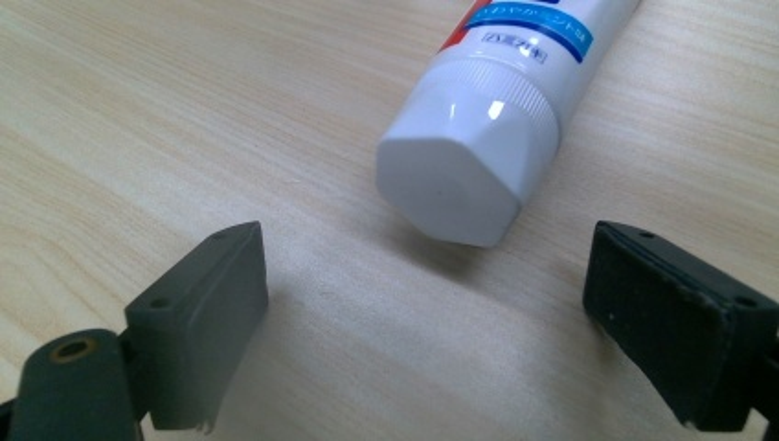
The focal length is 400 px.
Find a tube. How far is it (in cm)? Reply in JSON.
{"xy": [469, 144], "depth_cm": 7.7}
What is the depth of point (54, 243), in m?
0.12
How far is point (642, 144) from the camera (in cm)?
12.9
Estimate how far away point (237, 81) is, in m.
0.14
